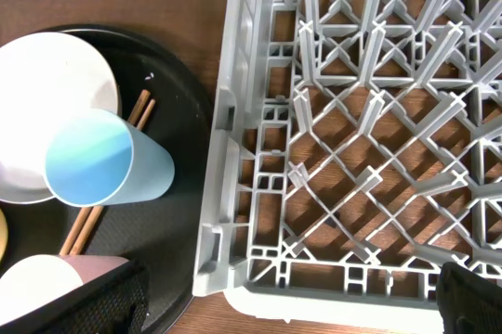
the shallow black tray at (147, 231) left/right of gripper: Left
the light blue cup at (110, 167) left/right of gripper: Left
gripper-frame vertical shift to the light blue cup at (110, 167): Down 4.8 cm
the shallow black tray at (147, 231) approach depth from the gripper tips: 17.6 cm
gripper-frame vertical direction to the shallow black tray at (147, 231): Down
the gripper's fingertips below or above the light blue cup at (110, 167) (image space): Below
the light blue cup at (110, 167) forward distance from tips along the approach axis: 18.6 cm
